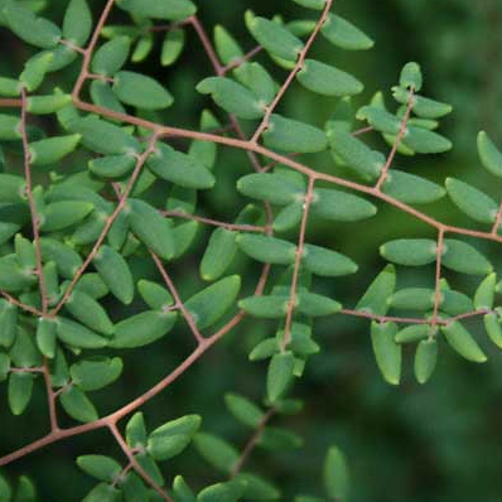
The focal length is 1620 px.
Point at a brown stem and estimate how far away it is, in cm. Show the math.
Location: (33, 203)
Opposite edges: (23, 87), (43, 312)
Apparent size = sqrt((43 - 23)^2 + (312 - 87)^2) = 226 px
Physical size: about 3.2 cm
Depth = focal length * physical size / apparent size = 1620 * 3.2 / 226 = 22.9 cm
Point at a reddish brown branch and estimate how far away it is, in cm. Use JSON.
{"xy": [308, 43], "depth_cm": 23.4}
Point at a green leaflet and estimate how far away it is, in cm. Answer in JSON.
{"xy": [154, 1], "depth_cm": 24.5}
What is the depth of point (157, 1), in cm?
24.5
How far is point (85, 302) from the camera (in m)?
0.23
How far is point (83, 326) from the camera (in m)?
0.23
